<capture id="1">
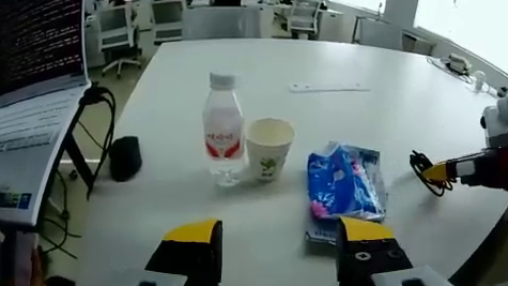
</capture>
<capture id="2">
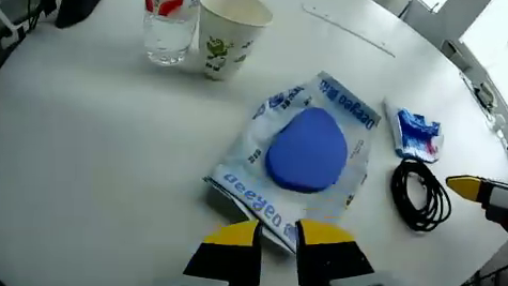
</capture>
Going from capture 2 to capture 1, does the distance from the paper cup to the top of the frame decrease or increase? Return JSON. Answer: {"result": "increase"}
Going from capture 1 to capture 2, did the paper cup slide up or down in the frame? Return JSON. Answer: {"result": "up"}
